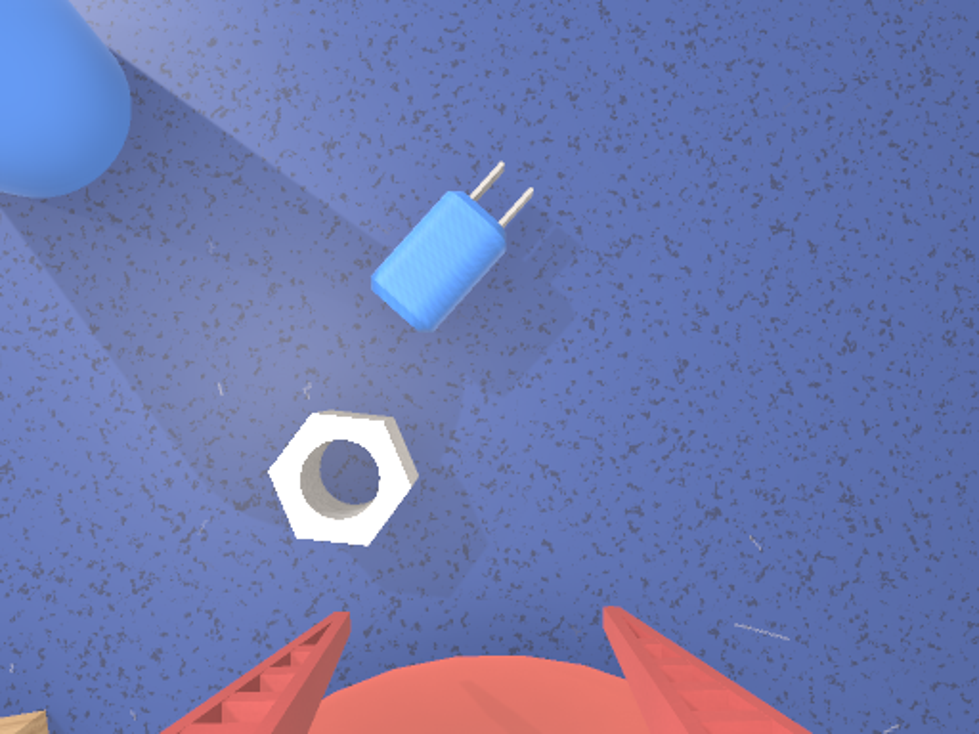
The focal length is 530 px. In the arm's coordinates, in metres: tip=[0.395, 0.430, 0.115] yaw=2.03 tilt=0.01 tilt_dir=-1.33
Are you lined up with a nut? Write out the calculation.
Nut: at (312, 494)
Going straight down, the gripper lands at: (478, 560)
Gap right in the image ≈ -0.054 m
Gap up in the image ≈ 0.027 m
Image right, in the arm's axes = (cos(yaw), sin(yaw)) = (cos(2.03), sin(2.03)) = (-0.443, 0.896)
Image up, in the arm's axes = (-sin(yaw), cos(yaw)) = (-0.896, -0.443)
Move = gap right × image right + gap up × image up = -0.054 × (-0.443, 0.896) + 0.027 × (-0.896, -0.443) = (0.000, -0.060) m
Target = tip + move = (0.395, 0.430) + (0.000, -0.060) = (0.395, 0.370) m
Length of the move = √(0.000² + (-0.060)²) = 0.060 m
Lined up (within 0.02 m)? 0.060 ≥ 0.02, so no
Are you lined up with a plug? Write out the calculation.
Plug: at (444, 257)
Going straight down, the gripper lands at: (478, 560)
Gap right in the image ≈ -0.010 m
Gap up in the image ≈ 0.101 m
Image right, in the arm's axes = (cos(yaw), sin(yaw)) = (cos(2.03), sin(2.03)) = (-0.443, 0.896)
Image up, in the arm's axes = (-sin(yaw), cos(yaw)) = (-0.896, -0.443)
Move = gap right × image right + gap up × image up = -0.010 × (-0.443, 0.896) + 0.101 × (-0.896, -0.443) = (-0.086, -0.054) m
Target = tip + move = (0.395, 0.430) + (-0.086, -0.054) = (0.309, 0.376) m
Length of the move = √((-0.086)² + (-0.054)²) = 0.102 m
Lined up (within 0.02 m)? 0.102 ≥ 0.02, so no
